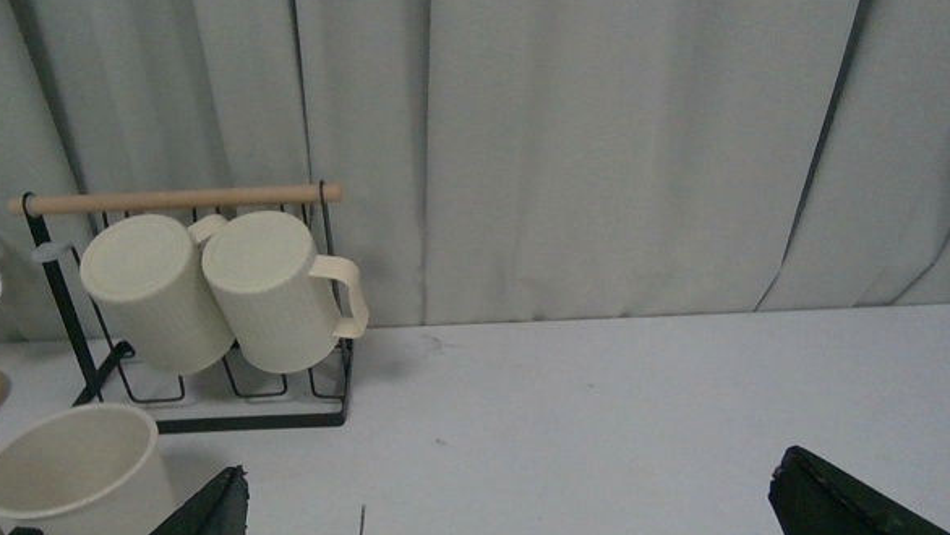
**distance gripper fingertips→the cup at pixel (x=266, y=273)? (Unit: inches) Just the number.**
13.6

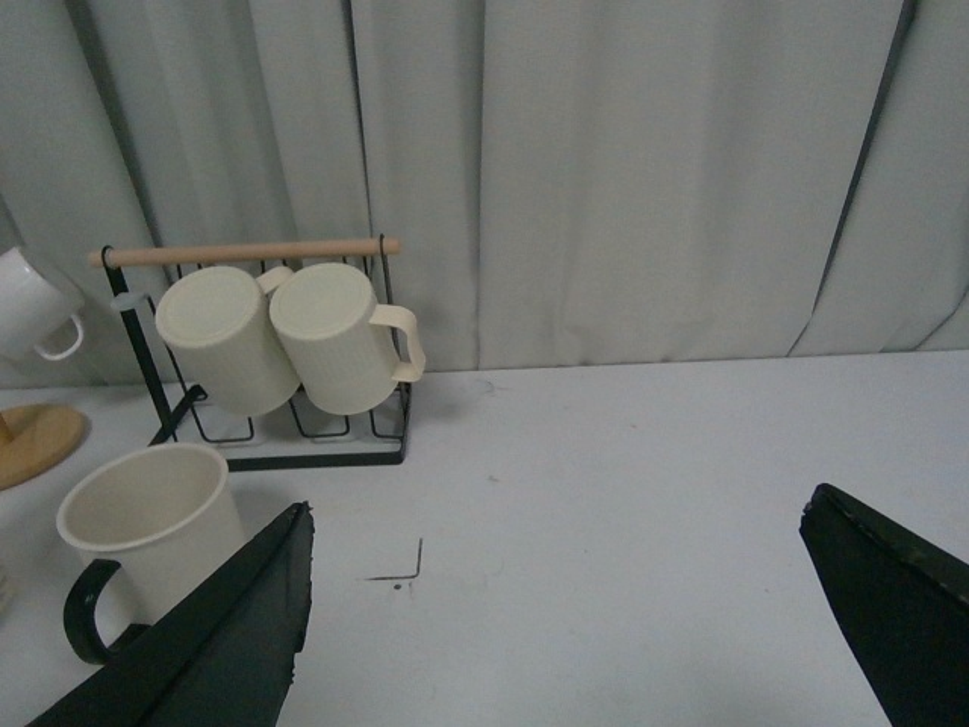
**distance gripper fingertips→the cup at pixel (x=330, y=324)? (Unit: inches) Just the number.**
13.5

